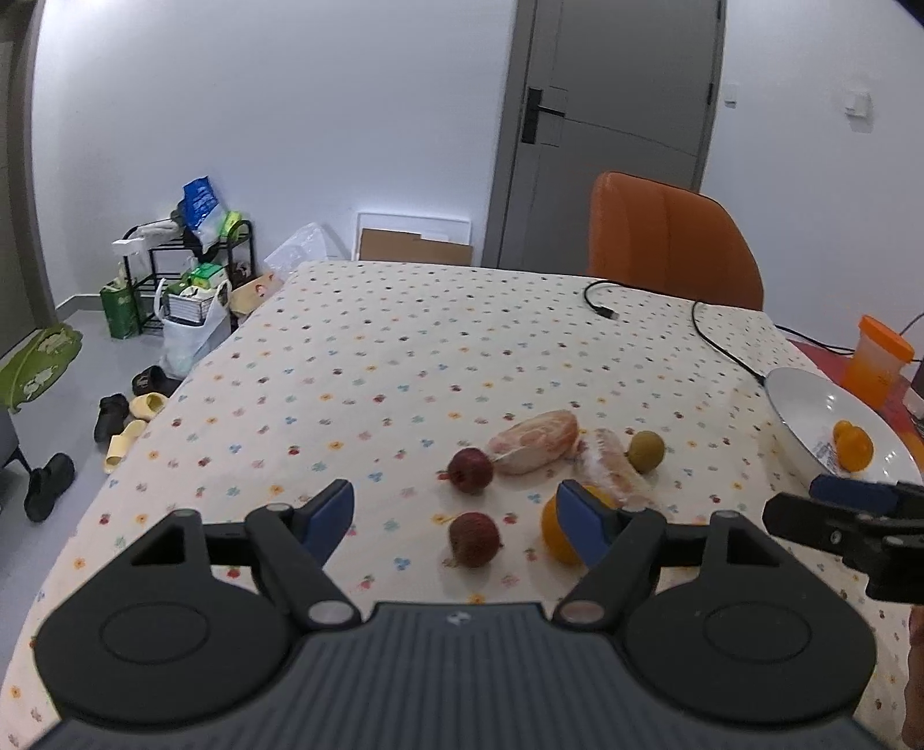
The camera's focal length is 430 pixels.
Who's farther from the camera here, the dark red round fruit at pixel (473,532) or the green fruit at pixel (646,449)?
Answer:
green fruit
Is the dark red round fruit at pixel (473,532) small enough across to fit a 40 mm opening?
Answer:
yes
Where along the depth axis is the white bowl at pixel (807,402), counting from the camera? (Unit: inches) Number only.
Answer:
12.8
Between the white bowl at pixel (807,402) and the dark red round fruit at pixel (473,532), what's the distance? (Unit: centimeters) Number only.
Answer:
37.2
